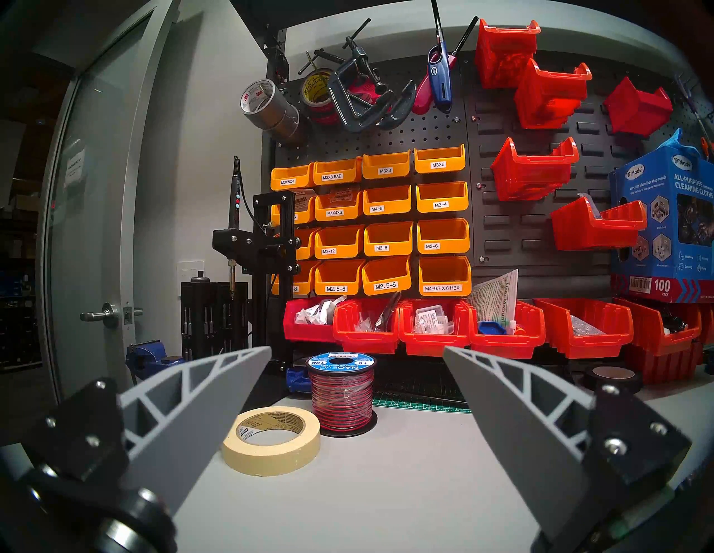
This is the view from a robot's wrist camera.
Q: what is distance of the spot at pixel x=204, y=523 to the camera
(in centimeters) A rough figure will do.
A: 17 centimeters
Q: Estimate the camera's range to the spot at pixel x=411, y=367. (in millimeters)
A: 576 millimeters
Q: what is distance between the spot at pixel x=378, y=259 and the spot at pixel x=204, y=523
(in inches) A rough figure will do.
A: 18 inches
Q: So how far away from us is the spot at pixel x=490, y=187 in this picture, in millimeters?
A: 530 millimeters
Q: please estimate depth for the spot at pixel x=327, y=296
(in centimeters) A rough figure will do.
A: 54 centimeters
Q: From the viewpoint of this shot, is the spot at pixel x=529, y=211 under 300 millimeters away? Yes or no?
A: No
